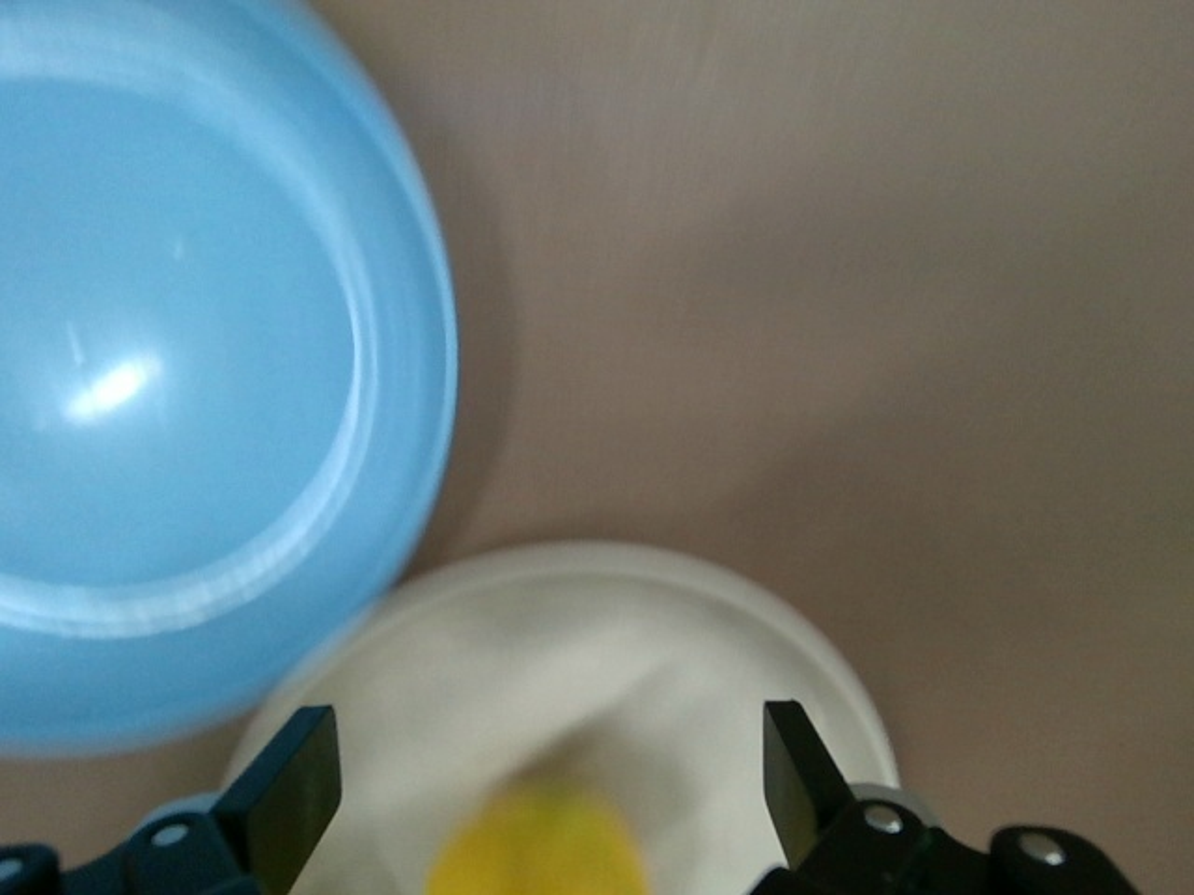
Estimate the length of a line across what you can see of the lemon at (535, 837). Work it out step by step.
Physical span ≈ 5.3 cm
Opposite edges: (454, 837), (633, 837)
Span in pixels = 633 - 454 = 179 px
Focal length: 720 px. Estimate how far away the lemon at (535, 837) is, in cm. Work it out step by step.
Distance from the camera = focal length · physical span / span in pixels = 720 · 5.3 / 179 = 21.3 cm
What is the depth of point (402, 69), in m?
0.181
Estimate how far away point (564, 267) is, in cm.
19.4
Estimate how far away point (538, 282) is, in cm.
19.4
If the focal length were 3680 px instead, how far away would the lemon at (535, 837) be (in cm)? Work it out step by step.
Distance from the camera = focal length · physical span / span in pixels = 3680 · 5.3 / 179 = 109.0 cm
